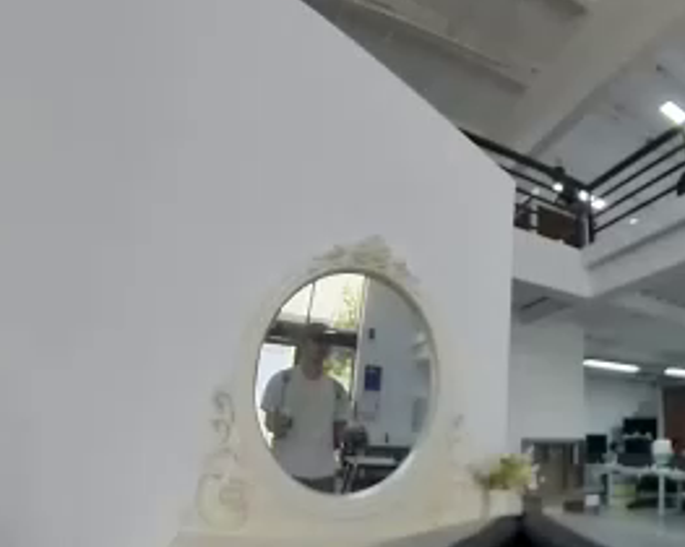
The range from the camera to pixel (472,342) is 1.1 meters.
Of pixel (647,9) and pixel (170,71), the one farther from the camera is pixel (647,9).
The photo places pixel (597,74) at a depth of 3.4 meters.
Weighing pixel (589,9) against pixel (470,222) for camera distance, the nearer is pixel (470,222).
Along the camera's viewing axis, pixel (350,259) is 1.1 meters out.
